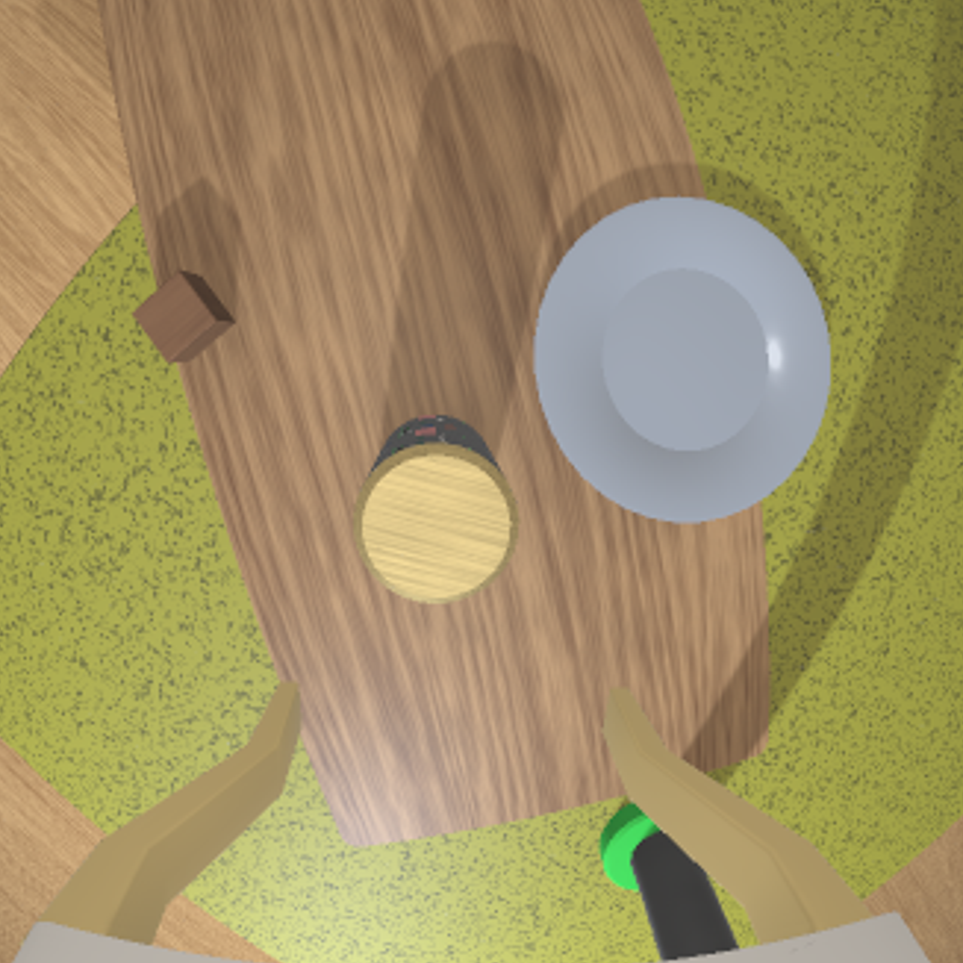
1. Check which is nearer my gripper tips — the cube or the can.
the can
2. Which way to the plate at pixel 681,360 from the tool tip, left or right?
right
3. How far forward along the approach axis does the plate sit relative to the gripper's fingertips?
approximately 22.5cm
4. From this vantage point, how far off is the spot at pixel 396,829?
approximately 44.4cm
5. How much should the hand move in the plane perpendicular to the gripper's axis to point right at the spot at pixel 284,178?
left: 8.8cm and up: 18.0cm
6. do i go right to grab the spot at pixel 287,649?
no
